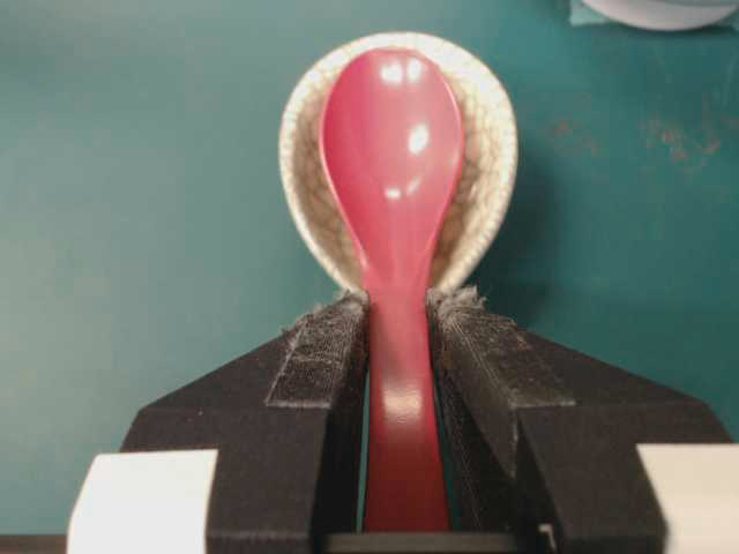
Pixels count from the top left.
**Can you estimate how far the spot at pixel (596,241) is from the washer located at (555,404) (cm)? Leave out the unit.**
not visible

